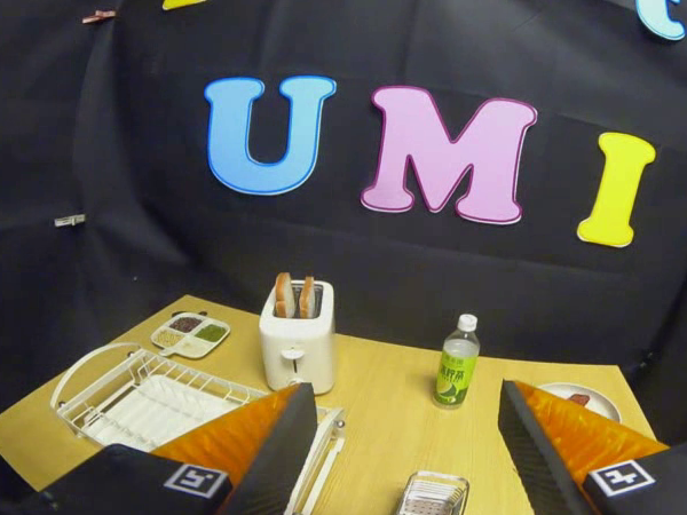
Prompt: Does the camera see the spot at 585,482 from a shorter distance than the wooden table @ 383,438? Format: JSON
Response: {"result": true}

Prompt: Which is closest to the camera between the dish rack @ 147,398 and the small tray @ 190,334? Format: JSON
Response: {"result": "dish rack"}

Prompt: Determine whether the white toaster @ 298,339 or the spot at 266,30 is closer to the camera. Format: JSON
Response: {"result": "white toaster @ 298,339"}

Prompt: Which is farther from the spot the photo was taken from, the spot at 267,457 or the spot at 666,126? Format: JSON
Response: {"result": "spot at 666,126"}

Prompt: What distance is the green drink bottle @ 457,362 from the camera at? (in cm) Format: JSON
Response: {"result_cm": 55.0}

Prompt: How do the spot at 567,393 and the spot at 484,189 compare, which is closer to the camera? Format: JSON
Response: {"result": "spot at 567,393"}

